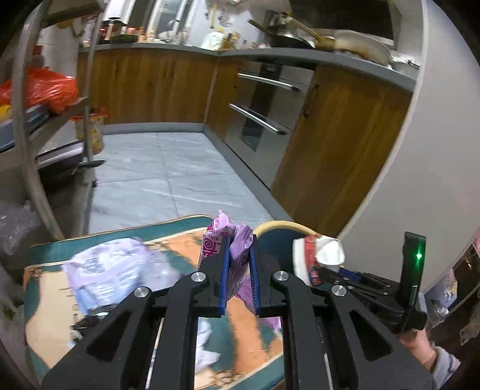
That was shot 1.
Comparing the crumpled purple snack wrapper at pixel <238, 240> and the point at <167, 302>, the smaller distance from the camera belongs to the point at <167, 302>.
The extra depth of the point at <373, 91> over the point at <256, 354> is 0.154 meters.
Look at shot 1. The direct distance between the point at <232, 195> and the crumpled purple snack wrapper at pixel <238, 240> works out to 0.885 meters.
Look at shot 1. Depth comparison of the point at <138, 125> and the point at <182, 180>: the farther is the point at <138, 125>.
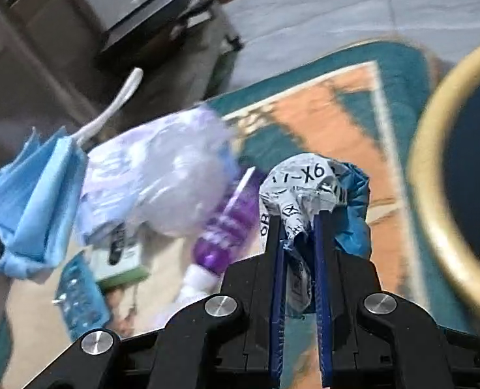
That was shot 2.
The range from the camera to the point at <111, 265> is 0.361 meters.
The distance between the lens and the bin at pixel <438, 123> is 0.238 meters.
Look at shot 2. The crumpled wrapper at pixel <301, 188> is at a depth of 0.143 meters.
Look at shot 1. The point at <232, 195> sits 0.995 meters from the camera.
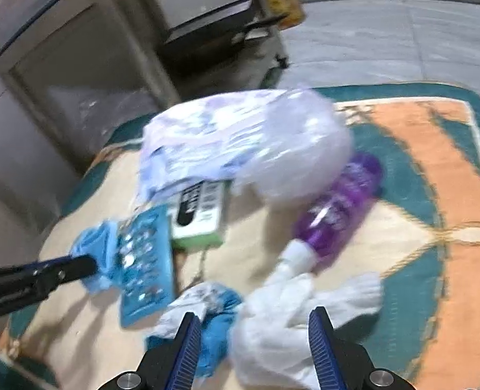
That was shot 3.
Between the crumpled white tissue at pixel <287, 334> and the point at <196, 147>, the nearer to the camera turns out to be the crumpled white tissue at pixel <287, 334>.
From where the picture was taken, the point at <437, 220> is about 0.200 meters away.
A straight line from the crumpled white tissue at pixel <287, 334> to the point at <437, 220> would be 0.138 meters long.
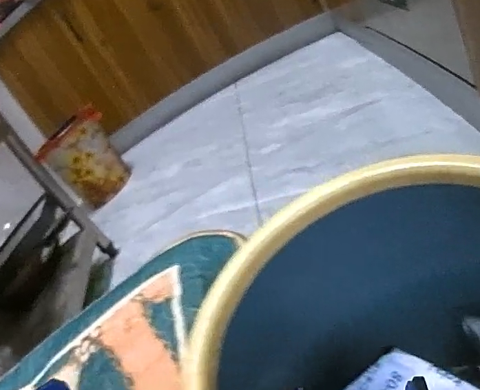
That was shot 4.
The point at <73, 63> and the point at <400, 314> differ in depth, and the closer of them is the point at <400, 314>.
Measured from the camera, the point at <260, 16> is 1.531 meters away.
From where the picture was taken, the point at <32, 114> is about 1.638 meters away.
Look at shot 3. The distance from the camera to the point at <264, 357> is 0.150 meters.
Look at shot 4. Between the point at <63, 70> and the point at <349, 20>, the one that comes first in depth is the point at <349, 20>.
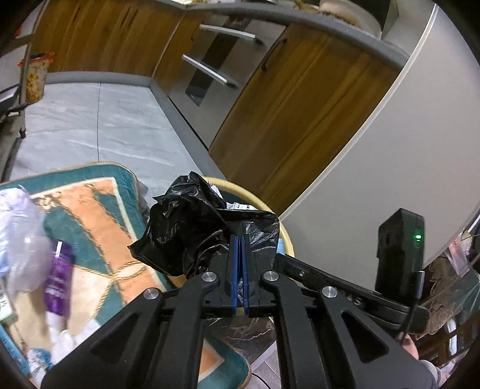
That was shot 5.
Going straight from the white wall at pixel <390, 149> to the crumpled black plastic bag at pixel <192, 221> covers 0.346 meters.
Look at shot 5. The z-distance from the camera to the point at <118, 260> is 0.192 meters.
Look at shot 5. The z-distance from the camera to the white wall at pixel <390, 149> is 0.242 meters.
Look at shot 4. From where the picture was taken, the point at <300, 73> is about 1.369 meters away.
